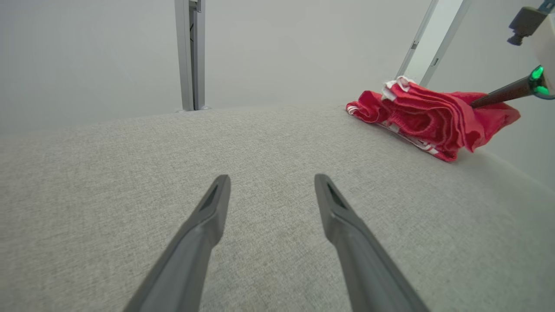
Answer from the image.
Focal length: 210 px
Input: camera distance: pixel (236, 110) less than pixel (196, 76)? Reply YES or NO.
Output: YES
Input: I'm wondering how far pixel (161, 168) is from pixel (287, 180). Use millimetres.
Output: 109 mm
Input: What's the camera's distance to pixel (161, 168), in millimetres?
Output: 181 mm
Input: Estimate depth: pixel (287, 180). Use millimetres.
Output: 194 mm
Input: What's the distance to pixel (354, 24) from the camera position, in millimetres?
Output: 734 mm
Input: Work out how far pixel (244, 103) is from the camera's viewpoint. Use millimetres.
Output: 671 mm
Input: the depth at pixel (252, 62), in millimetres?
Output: 608 mm
